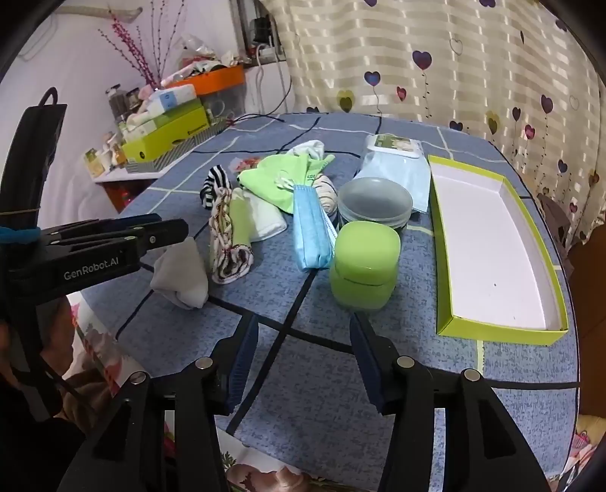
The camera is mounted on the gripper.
true width of the blue mask pack at <314, 251>: 3.2 centimeters.
which farther the pale green cloth at <302, 170> vs the blue mask pack at <314, 251>: The pale green cloth.
the black-and-white striped cloth at <217, 178> distance to camera: 28.1 centimeters.
